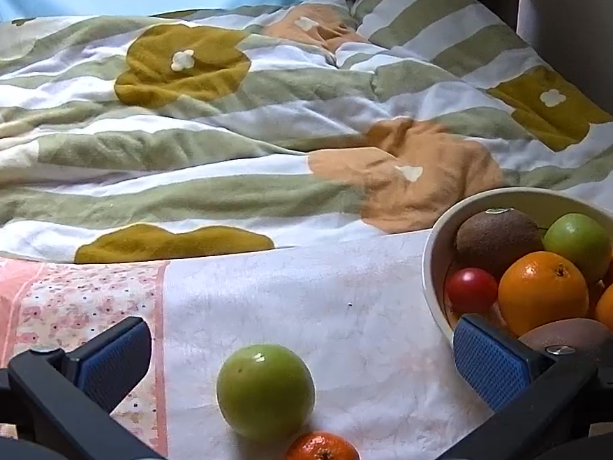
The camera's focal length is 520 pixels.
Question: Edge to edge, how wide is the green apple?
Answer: 5.2 centimeters

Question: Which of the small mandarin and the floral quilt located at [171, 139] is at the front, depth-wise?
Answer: the small mandarin

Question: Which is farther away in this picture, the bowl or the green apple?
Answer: the bowl

